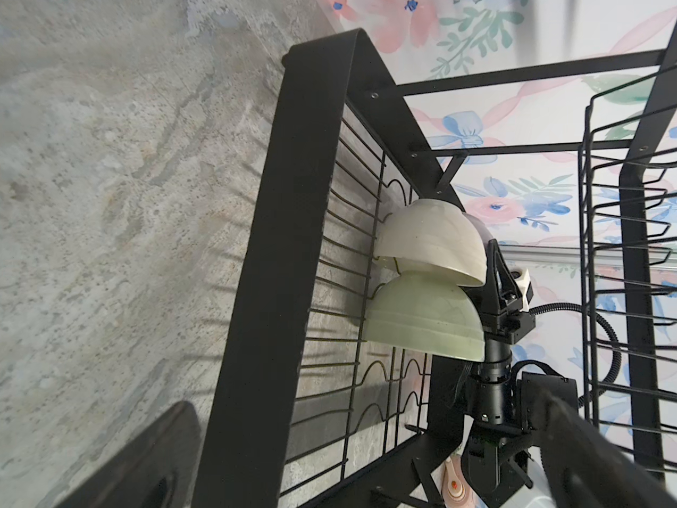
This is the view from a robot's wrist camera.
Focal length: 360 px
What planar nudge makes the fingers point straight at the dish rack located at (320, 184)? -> 2.6 centimeters to the left, 1.6 centimeters up
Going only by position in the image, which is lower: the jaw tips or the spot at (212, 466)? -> the spot at (212, 466)
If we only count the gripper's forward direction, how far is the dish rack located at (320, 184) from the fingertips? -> about 10.8 centimeters
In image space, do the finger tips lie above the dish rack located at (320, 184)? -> no
